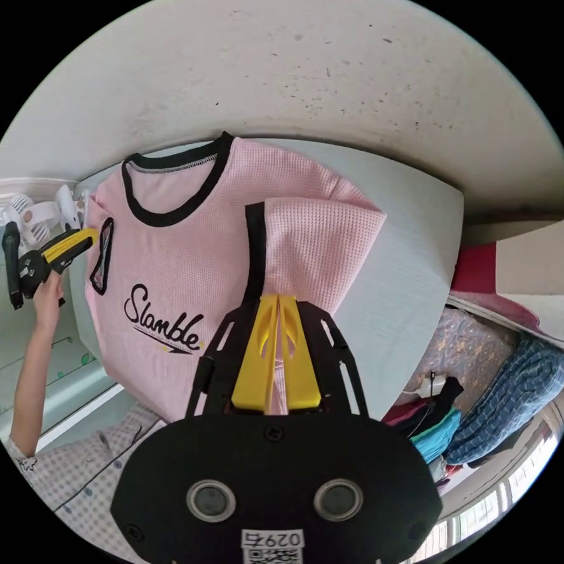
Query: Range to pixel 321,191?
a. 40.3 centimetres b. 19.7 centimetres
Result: b. 19.7 centimetres
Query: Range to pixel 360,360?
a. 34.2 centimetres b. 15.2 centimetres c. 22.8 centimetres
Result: c. 22.8 centimetres
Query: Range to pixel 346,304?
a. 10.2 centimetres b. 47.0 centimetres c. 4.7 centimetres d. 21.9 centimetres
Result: d. 21.9 centimetres
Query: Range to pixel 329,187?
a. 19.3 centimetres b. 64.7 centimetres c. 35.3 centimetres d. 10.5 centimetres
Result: a. 19.3 centimetres
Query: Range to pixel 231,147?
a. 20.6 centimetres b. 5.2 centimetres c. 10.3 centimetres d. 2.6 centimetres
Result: a. 20.6 centimetres
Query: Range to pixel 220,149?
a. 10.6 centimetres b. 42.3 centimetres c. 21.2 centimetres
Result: c. 21.2 centimetres
